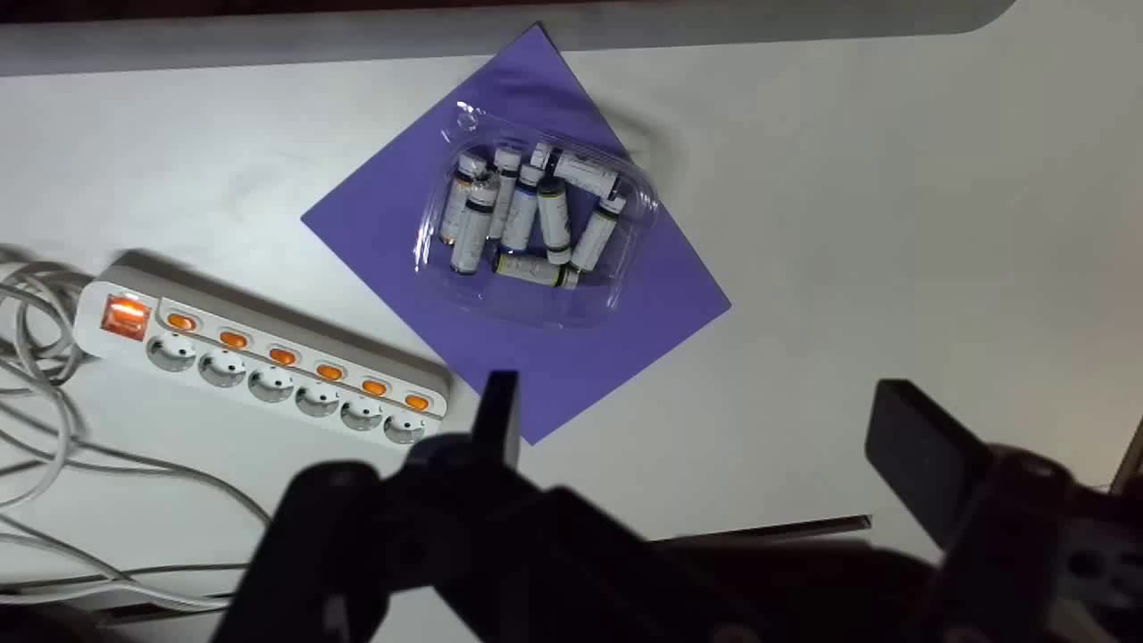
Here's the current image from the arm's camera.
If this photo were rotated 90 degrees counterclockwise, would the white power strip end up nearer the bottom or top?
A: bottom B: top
A: bottom
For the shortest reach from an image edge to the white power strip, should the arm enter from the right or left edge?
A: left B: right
A: left
